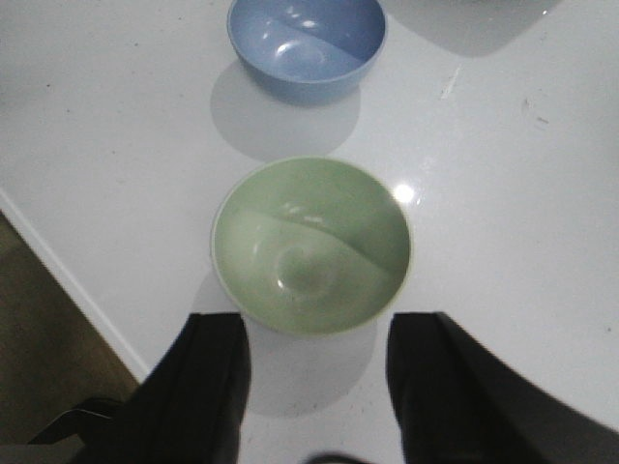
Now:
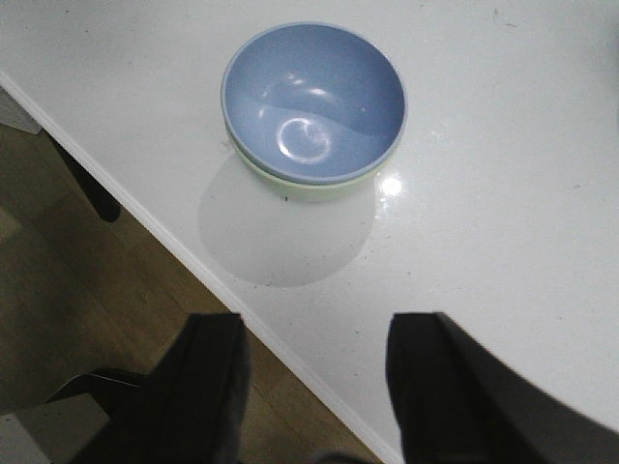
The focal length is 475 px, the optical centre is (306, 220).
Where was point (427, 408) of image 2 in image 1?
on the gripper
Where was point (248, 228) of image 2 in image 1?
hidden
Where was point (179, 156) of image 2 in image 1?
[164, 271]
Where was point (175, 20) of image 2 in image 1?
[171, 101]
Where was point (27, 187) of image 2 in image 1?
hidden
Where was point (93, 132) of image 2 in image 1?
[71, 239]
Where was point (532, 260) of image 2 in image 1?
hidden
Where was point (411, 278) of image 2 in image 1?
hidden
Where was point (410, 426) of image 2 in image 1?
on the gripper
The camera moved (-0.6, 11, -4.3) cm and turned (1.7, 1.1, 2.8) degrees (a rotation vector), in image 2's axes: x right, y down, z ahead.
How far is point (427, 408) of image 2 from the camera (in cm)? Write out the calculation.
Match in image 1: it moves with the camera, so can't triangulate
Depth ≈ 8.3 cm
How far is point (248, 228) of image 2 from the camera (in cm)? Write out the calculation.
Match in image 1: hidden, so can't triangulate
Depth ≈ 37.5 cm
